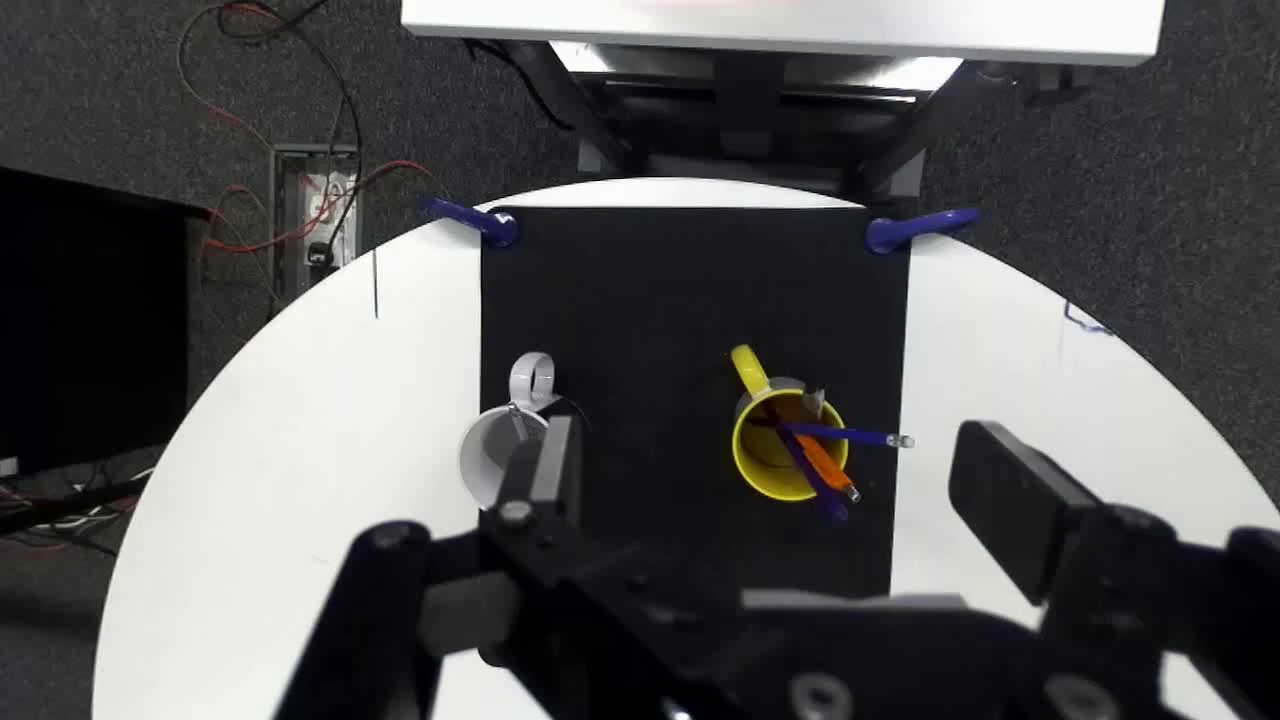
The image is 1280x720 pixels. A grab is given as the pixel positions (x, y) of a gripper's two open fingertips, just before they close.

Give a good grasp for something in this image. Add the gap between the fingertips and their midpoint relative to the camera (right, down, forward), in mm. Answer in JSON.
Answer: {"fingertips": [[727, 367], [785, 390]], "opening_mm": 43, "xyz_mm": [81, 12, 512]}

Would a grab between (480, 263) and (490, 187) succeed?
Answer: Yes

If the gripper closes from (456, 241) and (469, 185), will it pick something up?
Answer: Yes

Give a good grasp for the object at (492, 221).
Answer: [[470, 236], [476, 195]]

